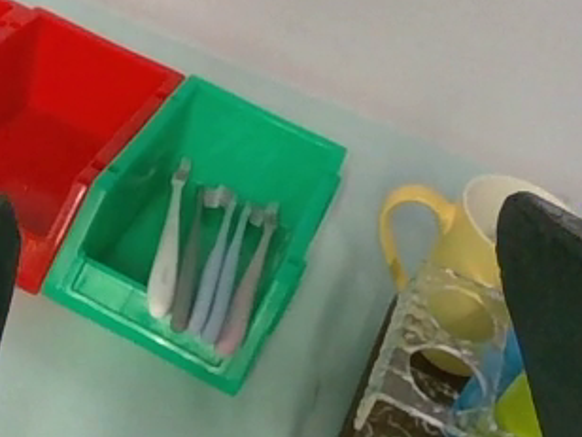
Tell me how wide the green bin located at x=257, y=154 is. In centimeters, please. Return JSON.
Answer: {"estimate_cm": 12.2}
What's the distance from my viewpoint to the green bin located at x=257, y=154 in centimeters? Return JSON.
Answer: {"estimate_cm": 56.1}
